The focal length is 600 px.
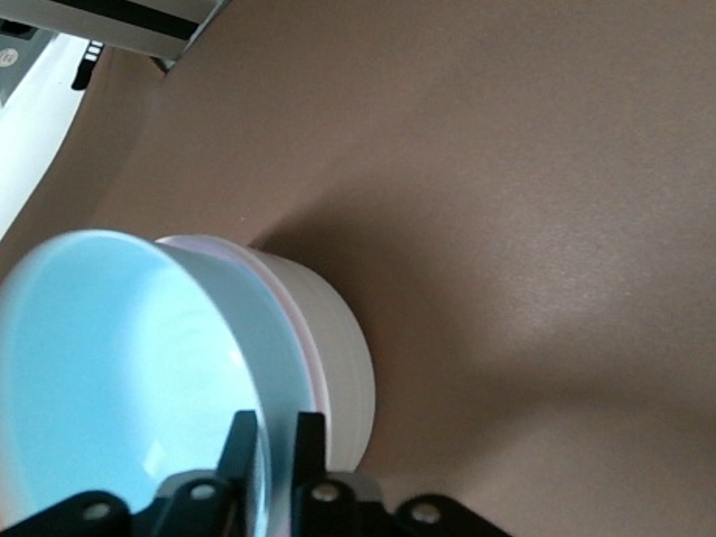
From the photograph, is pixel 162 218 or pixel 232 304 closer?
pixel 232 304

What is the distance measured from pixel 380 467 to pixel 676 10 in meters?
0.184

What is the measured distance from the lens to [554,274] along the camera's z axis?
0.643ft

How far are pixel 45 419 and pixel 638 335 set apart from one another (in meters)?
0.193

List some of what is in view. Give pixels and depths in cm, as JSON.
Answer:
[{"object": "white bowl", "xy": [338, 344], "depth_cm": 20.8}]

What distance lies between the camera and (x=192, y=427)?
212 millimetres

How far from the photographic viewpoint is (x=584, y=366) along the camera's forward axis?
0.193 metres

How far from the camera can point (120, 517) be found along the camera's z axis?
0.110 metres

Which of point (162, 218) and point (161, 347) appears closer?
point (161, 347)

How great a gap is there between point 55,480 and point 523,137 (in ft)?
0.635

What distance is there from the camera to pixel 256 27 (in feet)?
0.861

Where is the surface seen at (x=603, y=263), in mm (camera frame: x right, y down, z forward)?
(74, -2, 188)

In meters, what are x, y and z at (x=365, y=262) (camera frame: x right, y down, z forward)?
(0.002, -0.003, 0.237)

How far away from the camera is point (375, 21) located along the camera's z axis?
0.228 meters

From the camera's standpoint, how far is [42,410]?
0.202 meters

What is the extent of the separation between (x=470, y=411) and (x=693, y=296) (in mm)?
80

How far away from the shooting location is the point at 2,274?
1.361 ft

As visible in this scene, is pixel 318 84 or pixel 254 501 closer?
pixel 254 501
